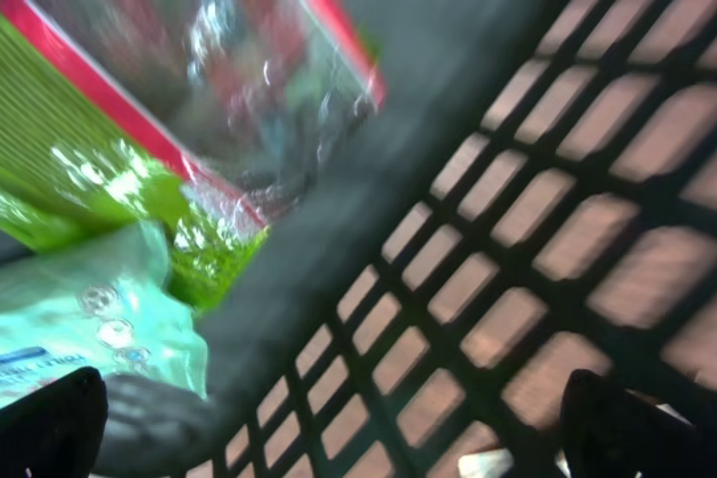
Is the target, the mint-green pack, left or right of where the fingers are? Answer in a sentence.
I'd say left.
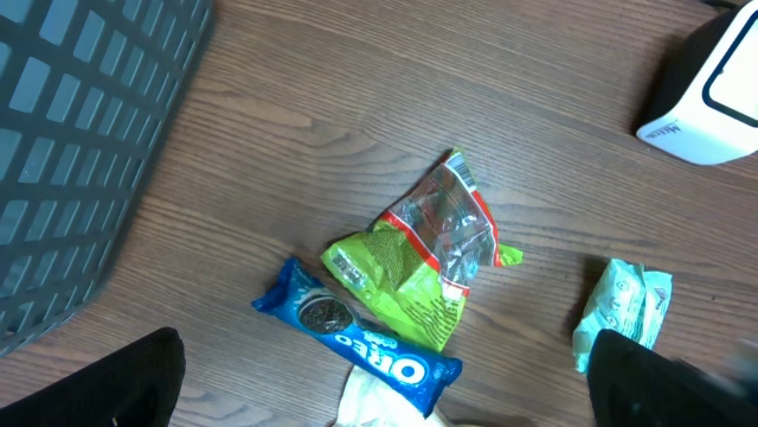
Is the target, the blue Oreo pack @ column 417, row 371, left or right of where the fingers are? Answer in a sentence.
I'd say right.
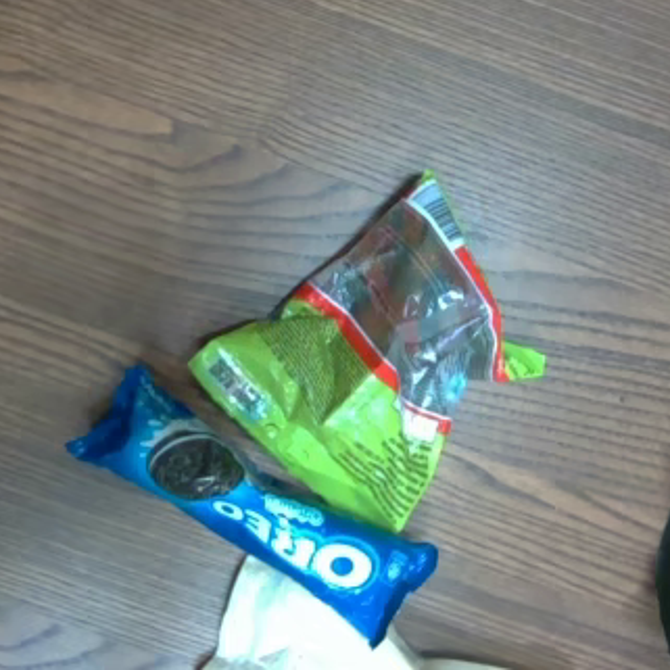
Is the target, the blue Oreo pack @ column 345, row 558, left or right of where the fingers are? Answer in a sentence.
I'd say right.
